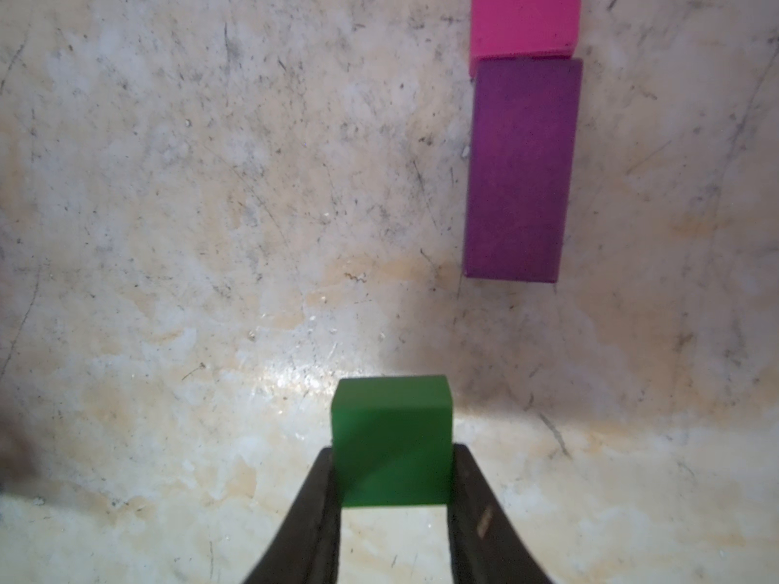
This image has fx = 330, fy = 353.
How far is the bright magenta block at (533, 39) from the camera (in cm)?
8.9
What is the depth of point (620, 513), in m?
0.12
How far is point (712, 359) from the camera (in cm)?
11.2
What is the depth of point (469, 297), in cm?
12.2
